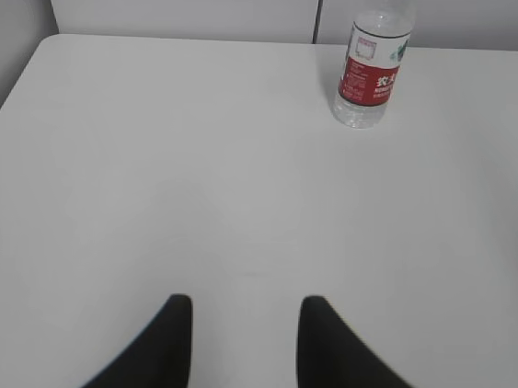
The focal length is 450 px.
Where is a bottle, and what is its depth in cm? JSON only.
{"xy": [385, 19], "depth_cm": 44.7}
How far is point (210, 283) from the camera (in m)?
0.38
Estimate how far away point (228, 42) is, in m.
0.67
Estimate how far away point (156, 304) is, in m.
0.36
